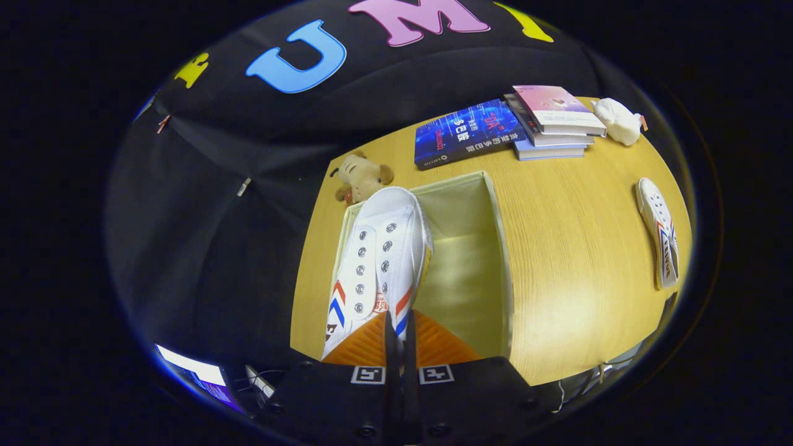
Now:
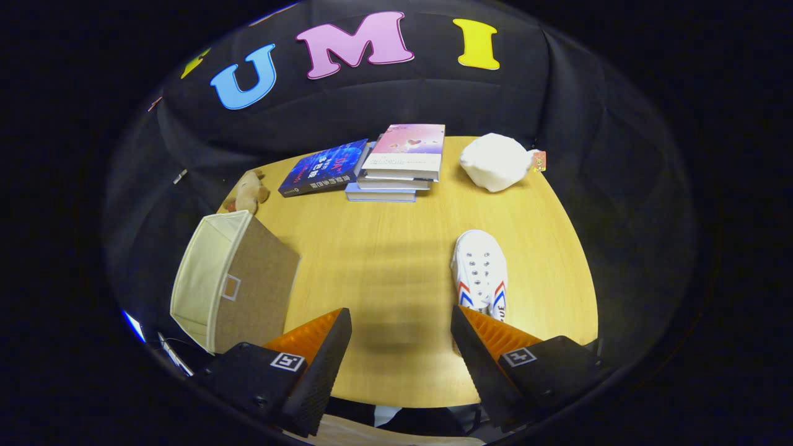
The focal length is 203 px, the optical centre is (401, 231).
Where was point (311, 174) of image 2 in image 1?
[461, 137]
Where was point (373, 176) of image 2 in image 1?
[548, 132]
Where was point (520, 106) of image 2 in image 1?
[582, 68]
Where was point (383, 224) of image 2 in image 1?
[573, 180]
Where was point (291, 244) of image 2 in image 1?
hidden
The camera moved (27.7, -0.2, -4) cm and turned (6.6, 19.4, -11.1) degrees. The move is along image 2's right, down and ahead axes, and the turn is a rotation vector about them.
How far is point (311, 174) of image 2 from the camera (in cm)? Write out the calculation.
In image 1: (461, 137)
Lens distortion: too large to triangulate
Estimated depth ≈ 49.3 cm
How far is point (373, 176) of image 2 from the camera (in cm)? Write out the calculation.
In image 1: (548, 132)
Lens distortion: too large to triangulate
Estimated depth ≈ 42.1 cm
